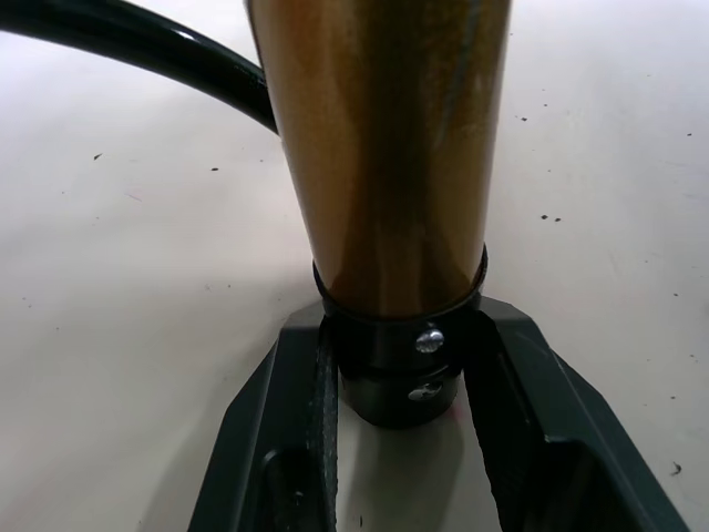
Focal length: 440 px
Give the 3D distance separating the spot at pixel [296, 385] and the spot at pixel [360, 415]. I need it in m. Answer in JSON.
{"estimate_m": 0.035}
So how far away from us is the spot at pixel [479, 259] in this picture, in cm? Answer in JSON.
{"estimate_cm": 7.0}
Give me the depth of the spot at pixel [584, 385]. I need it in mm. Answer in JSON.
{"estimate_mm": 64}
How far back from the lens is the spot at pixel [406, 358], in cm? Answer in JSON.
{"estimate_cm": 7.5}
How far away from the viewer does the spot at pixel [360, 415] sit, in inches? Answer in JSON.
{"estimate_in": 3.7}
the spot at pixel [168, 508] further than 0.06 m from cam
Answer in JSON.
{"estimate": true}
